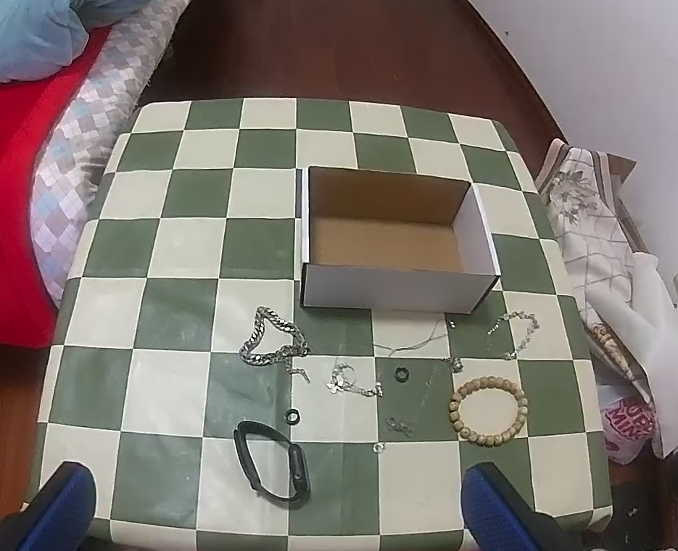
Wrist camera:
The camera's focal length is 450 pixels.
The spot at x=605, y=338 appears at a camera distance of 29.0 inches.
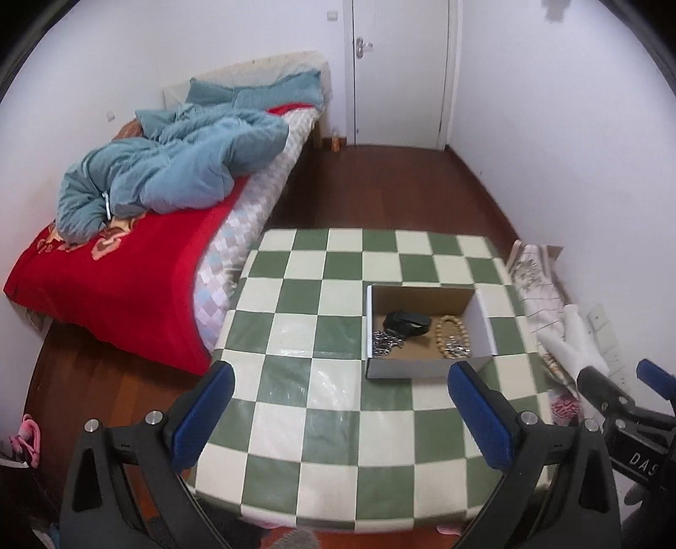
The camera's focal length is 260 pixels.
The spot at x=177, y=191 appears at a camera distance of 20.9 inches.
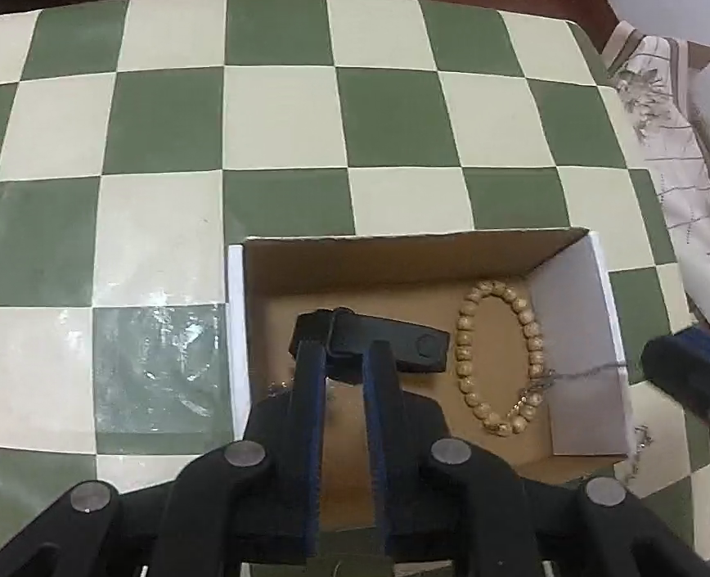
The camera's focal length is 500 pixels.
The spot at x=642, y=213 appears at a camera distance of 13.5 inches.
